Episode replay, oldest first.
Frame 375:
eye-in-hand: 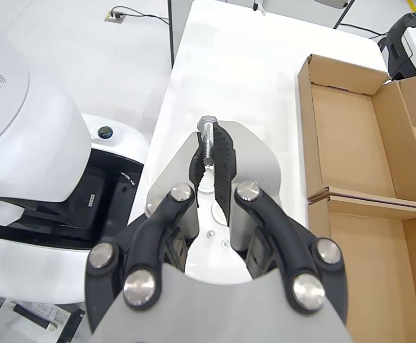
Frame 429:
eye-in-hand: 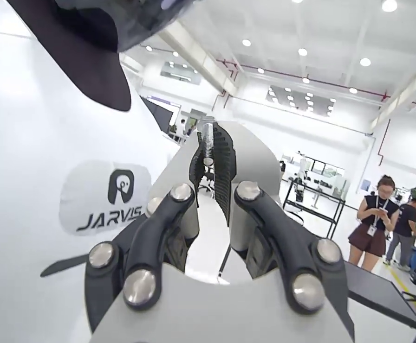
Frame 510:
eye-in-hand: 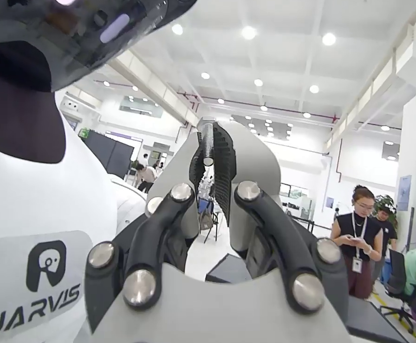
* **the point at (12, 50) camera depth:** 17.8 cm
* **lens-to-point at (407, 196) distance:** 379.2 cm
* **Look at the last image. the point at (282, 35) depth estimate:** 392.6 cm
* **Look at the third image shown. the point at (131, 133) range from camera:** 668.4 cm
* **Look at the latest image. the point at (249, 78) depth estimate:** 565.4 cm
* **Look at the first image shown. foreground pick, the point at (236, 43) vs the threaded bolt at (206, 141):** The threaded bolt at (206, 141)
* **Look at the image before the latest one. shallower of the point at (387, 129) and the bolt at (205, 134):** The bolt at (205, 134)
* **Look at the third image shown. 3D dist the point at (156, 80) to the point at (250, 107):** 304.7 cm
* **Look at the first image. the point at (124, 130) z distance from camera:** 77.5 cm
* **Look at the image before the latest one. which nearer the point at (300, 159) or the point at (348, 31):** The point at (348, 31)
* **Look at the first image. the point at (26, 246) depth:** 61.3 cm
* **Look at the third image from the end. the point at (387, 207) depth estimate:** 35.4 cm
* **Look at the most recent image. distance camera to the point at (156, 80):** 621.6 cm
